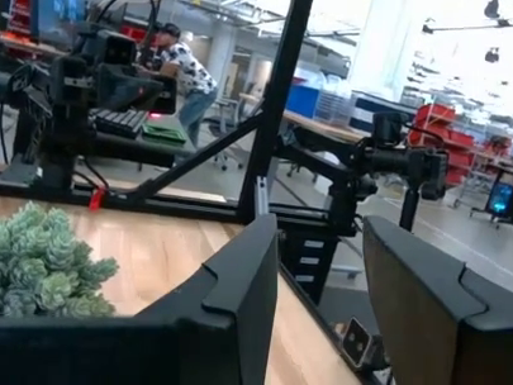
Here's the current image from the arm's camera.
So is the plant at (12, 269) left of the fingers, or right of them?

Left, judging by the image.

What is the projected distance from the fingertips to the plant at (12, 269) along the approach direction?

That'd be 0.142 m.

